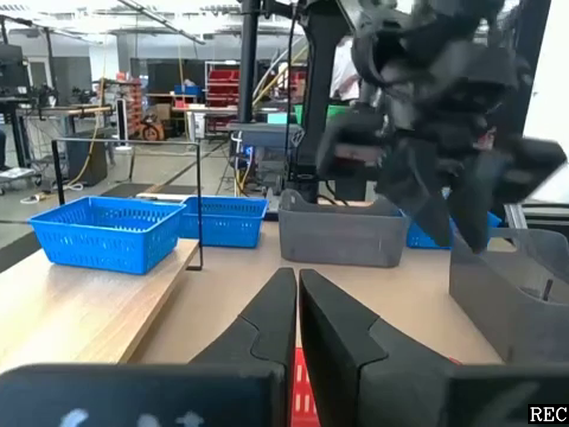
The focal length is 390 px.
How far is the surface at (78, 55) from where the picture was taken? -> 364 centimeters.
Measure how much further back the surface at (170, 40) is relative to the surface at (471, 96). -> 345 centimeters.
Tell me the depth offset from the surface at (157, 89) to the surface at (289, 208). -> -311 centimeters.
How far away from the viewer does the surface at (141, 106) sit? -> 370 centimeters.
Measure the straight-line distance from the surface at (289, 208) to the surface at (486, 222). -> 45 centimeters.
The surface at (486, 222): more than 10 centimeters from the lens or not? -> Yes.
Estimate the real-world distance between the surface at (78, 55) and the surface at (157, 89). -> 81 centimeters.
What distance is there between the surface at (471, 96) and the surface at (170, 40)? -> 401 centimeters.
